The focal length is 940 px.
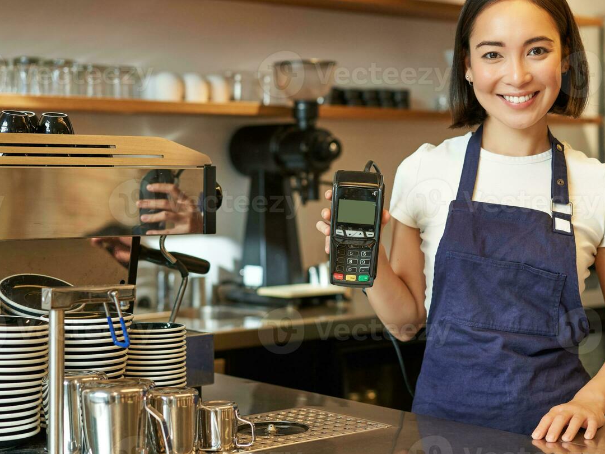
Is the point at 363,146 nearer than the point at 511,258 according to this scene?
No

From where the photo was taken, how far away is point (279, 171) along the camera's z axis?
3.26 m

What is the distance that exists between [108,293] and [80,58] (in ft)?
6.44

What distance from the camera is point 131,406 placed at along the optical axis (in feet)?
4.00

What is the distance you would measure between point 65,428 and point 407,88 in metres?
2.89

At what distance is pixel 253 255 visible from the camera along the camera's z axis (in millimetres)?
3331

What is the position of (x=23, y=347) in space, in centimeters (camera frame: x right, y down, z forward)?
(-40, 17, 135)

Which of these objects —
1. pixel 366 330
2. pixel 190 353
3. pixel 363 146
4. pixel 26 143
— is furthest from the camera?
pixel 363 146

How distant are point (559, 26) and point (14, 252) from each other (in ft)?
3.41

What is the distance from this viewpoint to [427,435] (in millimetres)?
1436

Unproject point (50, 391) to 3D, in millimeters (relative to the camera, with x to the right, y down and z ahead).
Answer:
(-333, 217, 1246)

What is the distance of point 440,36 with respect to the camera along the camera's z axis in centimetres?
402

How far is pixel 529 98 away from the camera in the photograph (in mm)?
1682

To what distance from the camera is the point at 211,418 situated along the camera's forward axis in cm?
133

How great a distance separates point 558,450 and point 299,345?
1584 millimetres

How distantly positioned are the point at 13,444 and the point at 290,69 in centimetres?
205

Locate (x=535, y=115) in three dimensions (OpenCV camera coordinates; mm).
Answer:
(423, -202, 1696)

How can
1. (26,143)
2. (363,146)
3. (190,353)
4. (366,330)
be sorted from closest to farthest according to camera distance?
(26,143) < (190,353) < (366,330) < (363,146)

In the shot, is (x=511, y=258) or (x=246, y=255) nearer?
(x=511, y=258)

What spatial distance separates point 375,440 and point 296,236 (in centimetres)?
197

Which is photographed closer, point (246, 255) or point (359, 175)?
point (359, 175)

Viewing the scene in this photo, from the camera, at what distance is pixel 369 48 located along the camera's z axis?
380 centimetres

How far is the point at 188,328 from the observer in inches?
110
